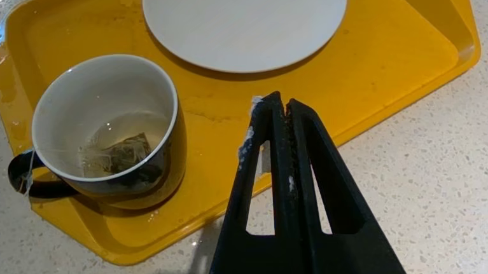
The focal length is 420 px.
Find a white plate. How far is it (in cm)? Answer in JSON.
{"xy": [244, 0], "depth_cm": 42.3}
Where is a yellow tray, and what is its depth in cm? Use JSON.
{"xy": [402, 46], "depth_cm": 40.4}
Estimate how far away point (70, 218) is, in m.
0.296
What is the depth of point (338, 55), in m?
0.398
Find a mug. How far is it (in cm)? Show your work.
Pixel: (116, 86)
Edges: (93, 197), (111, 54)
Size in the image = sqrt((111 - 93)^2 + (197 - 54)^2) = 144 px
True size: about 9.4 cm
Distance = focal length * true size / size in the image = 420 * 9.4 / 144 = 27.4 cm
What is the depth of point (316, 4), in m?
0.416
